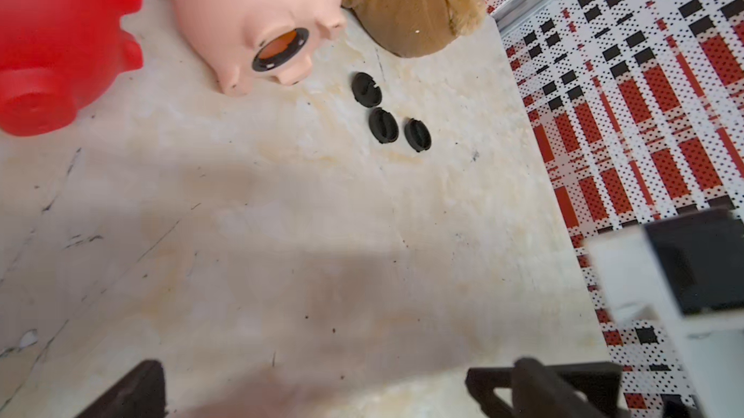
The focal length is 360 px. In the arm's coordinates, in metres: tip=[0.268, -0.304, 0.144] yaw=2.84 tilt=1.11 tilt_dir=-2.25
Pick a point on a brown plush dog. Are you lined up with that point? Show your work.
Brown plush dog: at (414, 1)
Spot straight below the gripper: (183, 387)
Gap right in the image ≈ 0.130 m
Gap up in the image ≈ 0.302 m
Image right, in the arm's axes = (cos(yaw), sin(yaw)) = (cos(2.84), sin(2.84)) = (-0.955, 0.297)
Image up, in the arm's axes = (-sin(yaw), cos(yaw)) = (-0.297, -0.955)
Move = gap right · image right + gap up · image up = 0.130 · (-0.955, 0.297) + 0.302 · (-0.297, -0.955) = (-0.214, -0.250) m
Target = tip + move = (0.268, -0.304) + (-0.214, -0.250) = (0.054, -0.554) m
Length of the move = √((-0.214)² + (-0.250)²) = 0.329 m
Lined up (within 0.02 m)? 0.329 ≥ 0.02, so no
